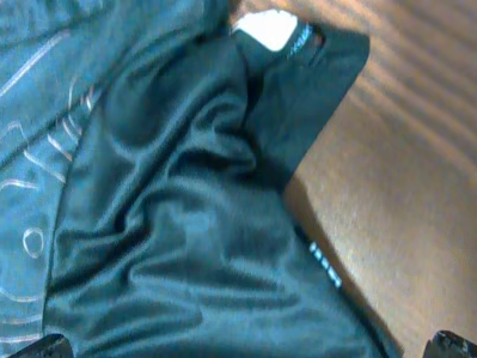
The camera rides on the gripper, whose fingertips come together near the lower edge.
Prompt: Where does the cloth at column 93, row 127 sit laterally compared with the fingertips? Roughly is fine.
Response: Left by 73 millimeters.

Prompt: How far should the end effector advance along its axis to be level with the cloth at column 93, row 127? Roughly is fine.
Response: About 113 millimeters.

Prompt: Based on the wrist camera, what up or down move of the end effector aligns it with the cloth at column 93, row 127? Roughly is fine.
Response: Up by 29 millimeters.

